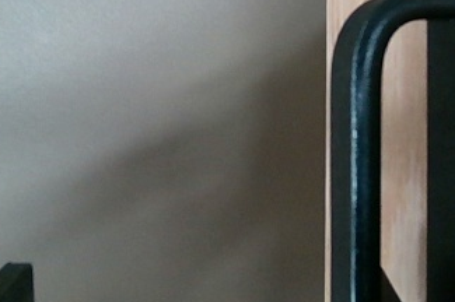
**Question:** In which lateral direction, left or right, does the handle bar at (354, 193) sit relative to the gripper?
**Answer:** right

